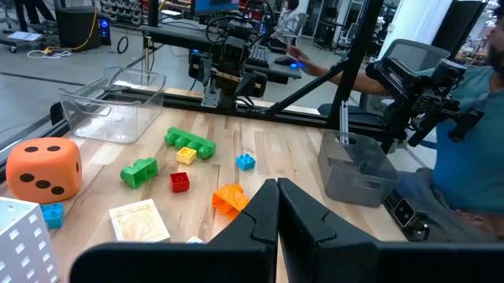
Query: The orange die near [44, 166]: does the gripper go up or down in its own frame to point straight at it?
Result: down
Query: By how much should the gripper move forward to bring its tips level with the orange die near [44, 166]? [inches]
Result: 9.6
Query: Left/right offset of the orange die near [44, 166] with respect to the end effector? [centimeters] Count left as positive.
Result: 32.3
